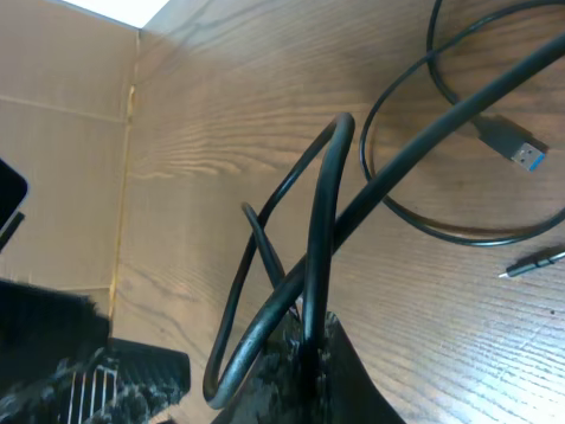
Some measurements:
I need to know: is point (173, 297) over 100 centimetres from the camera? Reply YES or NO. NO
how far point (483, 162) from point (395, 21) 14.5 centimetres
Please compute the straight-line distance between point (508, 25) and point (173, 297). 56.6 centimetres
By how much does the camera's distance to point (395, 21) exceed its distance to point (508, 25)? 7.3 centimetres
